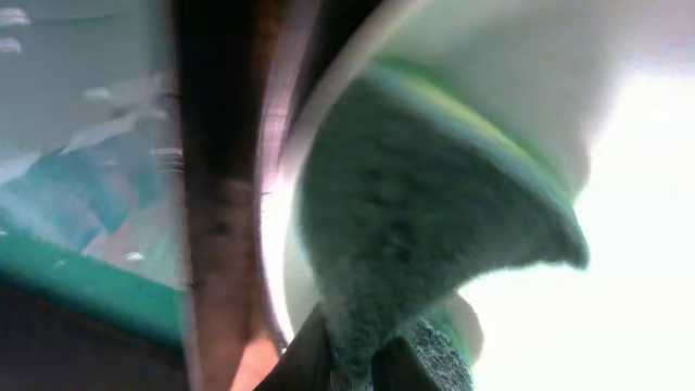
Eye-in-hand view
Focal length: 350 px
**Can you estimate how far the spot at (4, 63) is from the spot at (111, 285)? In centimeters, please.**
9.4

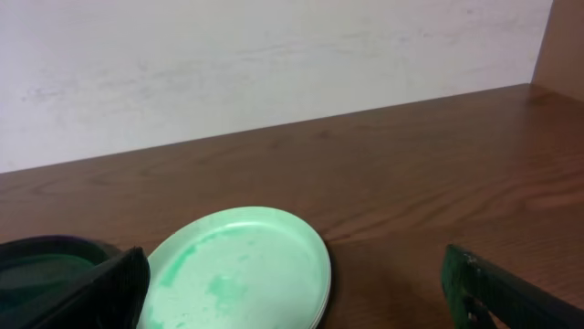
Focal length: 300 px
**Can you estimate how far the spot at (263, 49) is from the spot at (471, 110)? In centimeters, please.**
40.7

